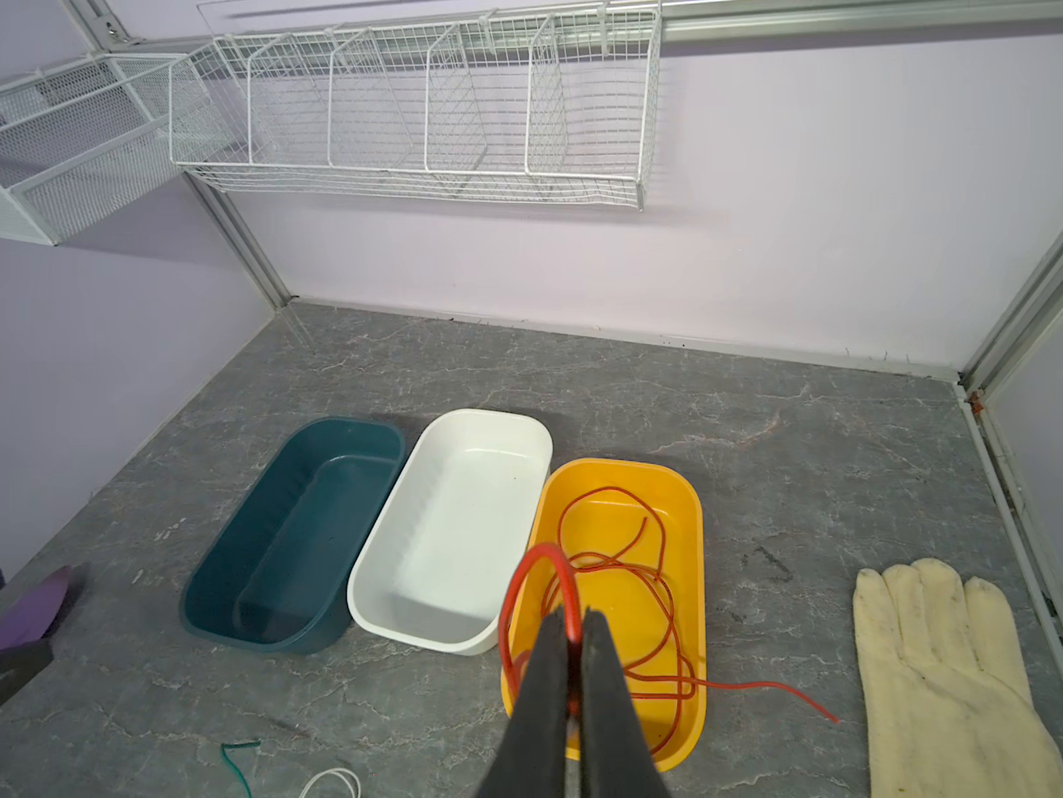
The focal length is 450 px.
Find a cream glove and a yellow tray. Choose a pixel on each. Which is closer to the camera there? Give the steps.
Cream glove: pixel (946, 664), depth: about 38.8 cm
Yellow tray: pixel (680, 511), depth: about 48.0 cm
Depths: 38.8 < 48.0
Closer: cream glove
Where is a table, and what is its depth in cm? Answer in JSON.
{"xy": [786, 443], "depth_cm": 55.6}
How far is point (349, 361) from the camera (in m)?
0.74
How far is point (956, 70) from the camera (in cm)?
42.0
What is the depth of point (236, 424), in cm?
67.4
